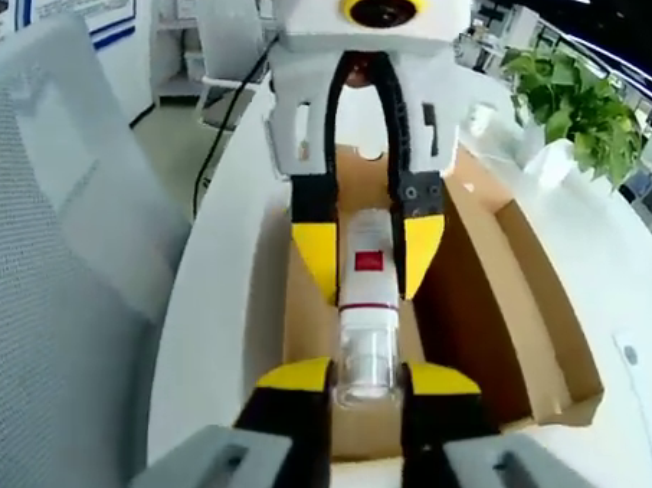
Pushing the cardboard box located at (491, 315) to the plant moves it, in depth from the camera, farther
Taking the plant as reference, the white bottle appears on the left side in the photo.
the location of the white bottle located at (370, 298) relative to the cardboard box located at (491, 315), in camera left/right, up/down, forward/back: 9.6 cm left, 3.9 cm up and 7.7 cm back
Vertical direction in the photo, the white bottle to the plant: up.
